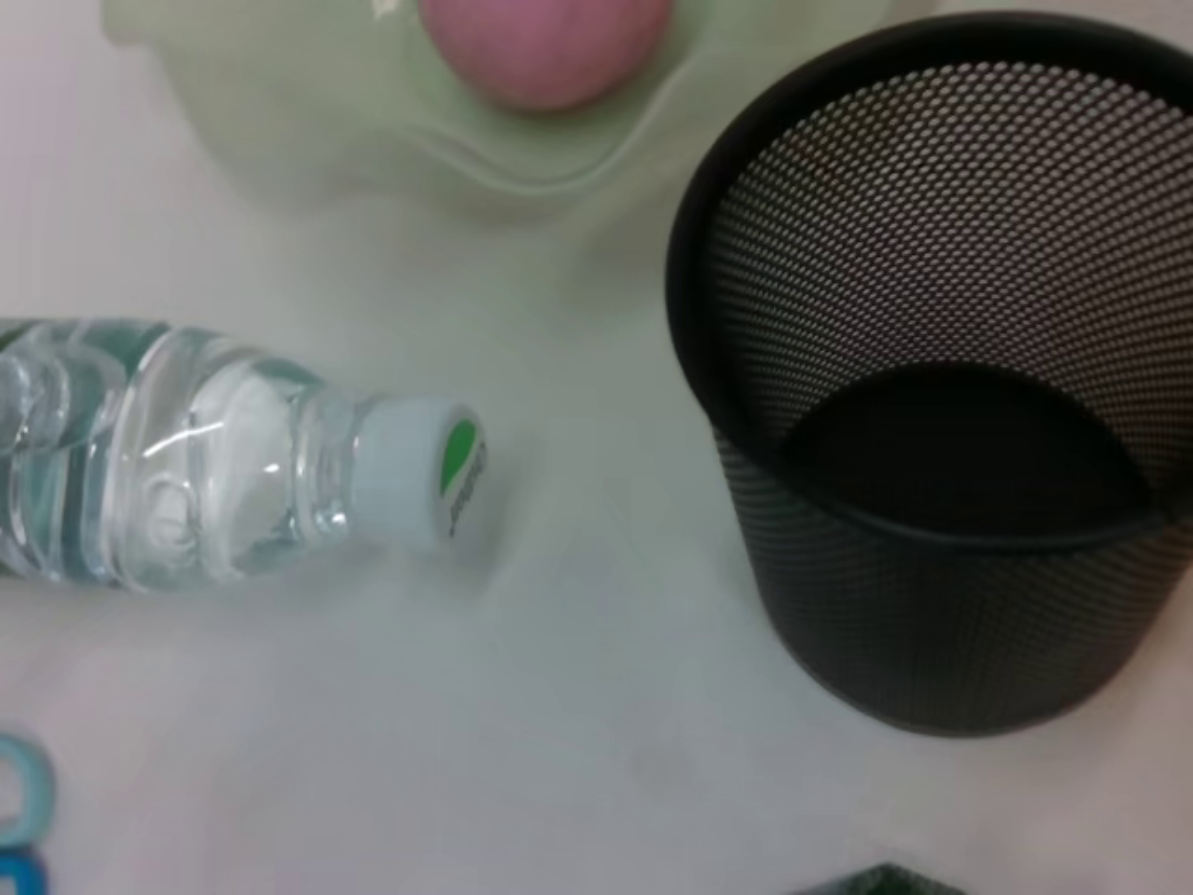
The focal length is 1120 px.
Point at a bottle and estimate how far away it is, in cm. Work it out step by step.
Position in the image: (205, 487)
Opposite edges: (242, 345), (242, 577)
Size in the image = 577 − 345 = 232 px
Real size ≈ 5.0 cm
Depth = focal length × real size / size in the image = 1120 × 5.0 / 232 = 24.1 cm
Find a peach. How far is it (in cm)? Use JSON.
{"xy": [541, 49], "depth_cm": 27.0}
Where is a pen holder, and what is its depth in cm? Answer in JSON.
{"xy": [942, 371], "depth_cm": 24.9}
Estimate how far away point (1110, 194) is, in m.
0.185
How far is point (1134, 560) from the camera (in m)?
0.141
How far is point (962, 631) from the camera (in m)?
0.164
